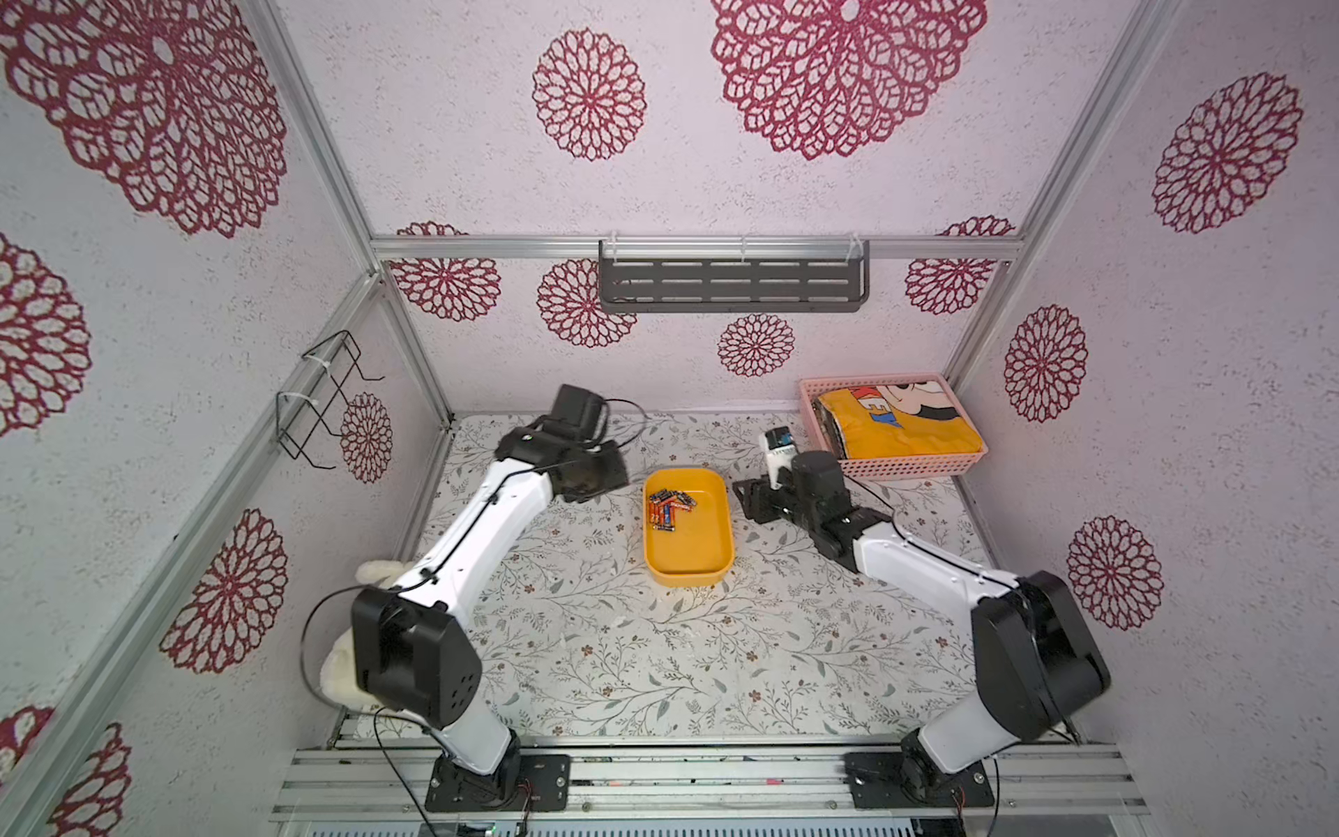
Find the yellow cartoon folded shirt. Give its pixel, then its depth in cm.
(893, 420), 112.2 cm
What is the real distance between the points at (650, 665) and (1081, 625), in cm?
60.0
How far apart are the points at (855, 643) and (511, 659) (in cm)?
58.8
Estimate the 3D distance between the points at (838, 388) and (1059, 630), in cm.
80.3
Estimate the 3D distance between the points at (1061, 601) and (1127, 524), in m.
0.443
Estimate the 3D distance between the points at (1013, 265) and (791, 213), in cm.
43.1
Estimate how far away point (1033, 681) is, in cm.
44.8
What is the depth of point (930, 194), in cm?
90.7
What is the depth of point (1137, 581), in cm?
75.6
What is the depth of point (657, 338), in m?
1.134
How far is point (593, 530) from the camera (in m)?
1.042
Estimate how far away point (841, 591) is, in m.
0.958
